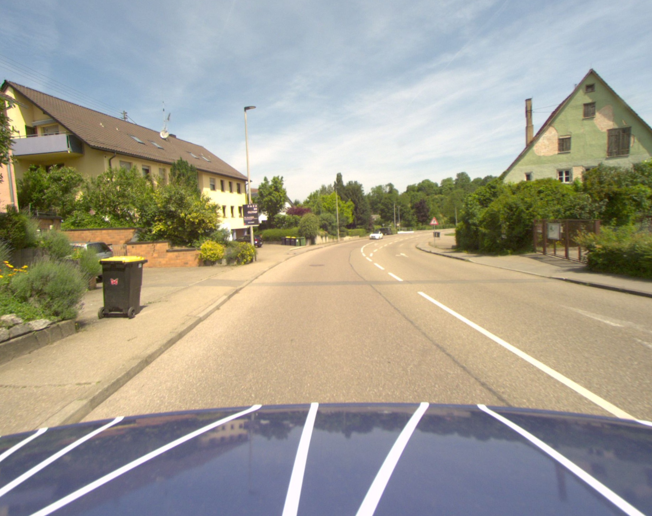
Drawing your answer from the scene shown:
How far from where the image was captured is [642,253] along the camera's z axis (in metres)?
9.06

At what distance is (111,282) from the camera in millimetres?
5455

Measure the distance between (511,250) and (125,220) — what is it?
21.6 meters

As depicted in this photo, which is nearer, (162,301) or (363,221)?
(162,301)

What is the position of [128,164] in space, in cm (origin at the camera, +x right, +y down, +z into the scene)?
(-1436, -676, 2268)

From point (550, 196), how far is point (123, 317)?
19.6 metres

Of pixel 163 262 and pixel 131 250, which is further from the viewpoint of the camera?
pixel 131 250

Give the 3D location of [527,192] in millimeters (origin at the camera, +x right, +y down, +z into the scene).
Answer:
(10828, -3530, 17811)

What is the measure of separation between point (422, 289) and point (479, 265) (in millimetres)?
7943

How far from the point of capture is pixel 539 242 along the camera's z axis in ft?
55.3

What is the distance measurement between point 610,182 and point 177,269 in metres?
22.0

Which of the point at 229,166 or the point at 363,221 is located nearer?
the point at 229,166

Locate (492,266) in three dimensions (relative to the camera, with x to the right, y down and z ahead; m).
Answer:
(7.68, 0.35, 15.44)

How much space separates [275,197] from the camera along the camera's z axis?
40.1 m

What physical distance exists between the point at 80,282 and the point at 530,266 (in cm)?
1504

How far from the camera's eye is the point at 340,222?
168 ft

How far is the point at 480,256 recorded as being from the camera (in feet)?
64.7

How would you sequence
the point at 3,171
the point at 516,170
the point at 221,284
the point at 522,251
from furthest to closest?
the point at 516,170, the point at 522,251, the point at 221,284, the point at 3,171

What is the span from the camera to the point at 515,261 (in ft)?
50.8

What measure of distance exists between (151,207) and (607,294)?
17863 millimetres

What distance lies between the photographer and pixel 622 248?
32.3 ft

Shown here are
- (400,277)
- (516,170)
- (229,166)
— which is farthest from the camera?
(229,166)

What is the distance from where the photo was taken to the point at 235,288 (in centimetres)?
1010
